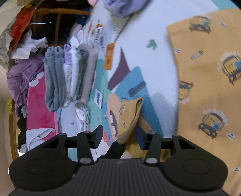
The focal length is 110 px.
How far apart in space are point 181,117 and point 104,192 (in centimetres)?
13.6

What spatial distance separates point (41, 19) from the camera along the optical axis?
0.488 metres

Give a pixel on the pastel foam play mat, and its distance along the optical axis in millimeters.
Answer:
[150,63], 189 millimeters

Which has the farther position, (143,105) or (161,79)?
(143,105)

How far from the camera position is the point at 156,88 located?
0.594 feet

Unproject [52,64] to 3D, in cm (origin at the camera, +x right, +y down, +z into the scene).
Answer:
(-23.4, -12.9, 33.4)

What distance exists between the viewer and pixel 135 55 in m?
0.224

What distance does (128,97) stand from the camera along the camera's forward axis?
254 millimetres

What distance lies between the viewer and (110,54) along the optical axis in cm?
32.5

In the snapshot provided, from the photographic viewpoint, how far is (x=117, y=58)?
29.1cm

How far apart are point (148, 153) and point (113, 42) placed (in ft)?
1.057

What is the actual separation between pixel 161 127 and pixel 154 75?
3.50 inches

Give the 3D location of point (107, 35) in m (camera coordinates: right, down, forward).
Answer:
(-0.037, -0.226, 0.342)

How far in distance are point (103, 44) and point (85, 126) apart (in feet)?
1.337

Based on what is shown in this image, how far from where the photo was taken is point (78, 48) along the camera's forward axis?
16.50 inches

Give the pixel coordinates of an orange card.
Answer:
[109,56]

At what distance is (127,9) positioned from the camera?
0.613ft

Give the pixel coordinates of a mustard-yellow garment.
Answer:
(211, 90)

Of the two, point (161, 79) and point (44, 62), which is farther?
point (44, 62)

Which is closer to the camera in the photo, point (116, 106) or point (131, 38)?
point (131, 38)
